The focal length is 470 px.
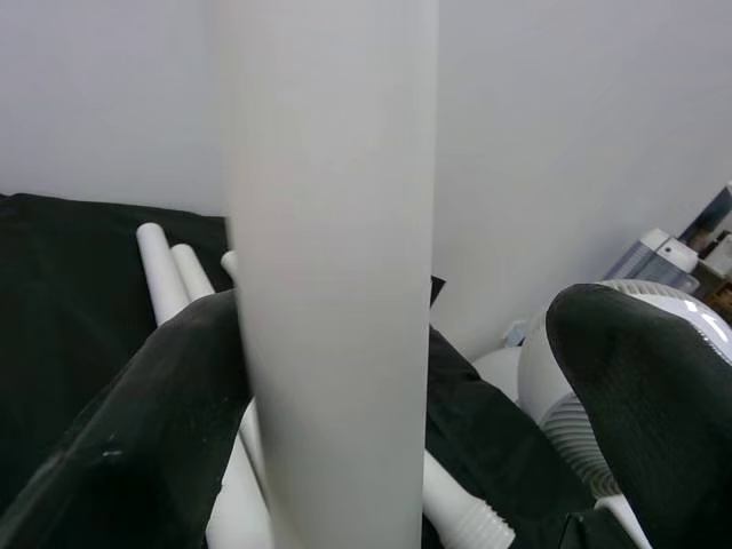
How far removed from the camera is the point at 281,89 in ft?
0.219

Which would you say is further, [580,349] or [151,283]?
[151,283]

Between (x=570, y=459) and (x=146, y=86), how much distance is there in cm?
62.0

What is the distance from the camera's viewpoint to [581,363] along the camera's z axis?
8.6 cm

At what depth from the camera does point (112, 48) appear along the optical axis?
1.353ft

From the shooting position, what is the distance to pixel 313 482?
81mm

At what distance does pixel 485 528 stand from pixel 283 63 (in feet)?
1.140

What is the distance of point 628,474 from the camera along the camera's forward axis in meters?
0.074

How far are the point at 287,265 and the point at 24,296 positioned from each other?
1.208 ft

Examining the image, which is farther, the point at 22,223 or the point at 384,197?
the point at 22,223

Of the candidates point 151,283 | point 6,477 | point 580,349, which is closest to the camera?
point 580,349

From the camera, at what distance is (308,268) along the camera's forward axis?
72 mm

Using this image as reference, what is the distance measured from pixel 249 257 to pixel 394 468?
4.5 centimetres

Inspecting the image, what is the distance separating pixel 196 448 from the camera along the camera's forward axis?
0.065 meters

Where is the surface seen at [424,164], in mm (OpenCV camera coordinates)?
(8, -18, 76)

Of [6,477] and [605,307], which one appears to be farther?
[6,477]

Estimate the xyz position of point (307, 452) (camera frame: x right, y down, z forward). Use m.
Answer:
(-0.011, 0.031, 0.080)

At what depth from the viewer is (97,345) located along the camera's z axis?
341mm

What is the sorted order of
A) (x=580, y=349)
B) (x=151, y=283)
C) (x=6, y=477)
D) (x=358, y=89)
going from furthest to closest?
(x=151, y=283), (x=6, y=477), (x=580, y=349), (x=358, y=89)

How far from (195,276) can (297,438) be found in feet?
1.255

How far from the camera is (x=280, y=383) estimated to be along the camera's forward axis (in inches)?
3.06

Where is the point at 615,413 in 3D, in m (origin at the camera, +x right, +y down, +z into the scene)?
(0.040, 0.023, 0.075)

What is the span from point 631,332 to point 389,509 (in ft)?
0.173
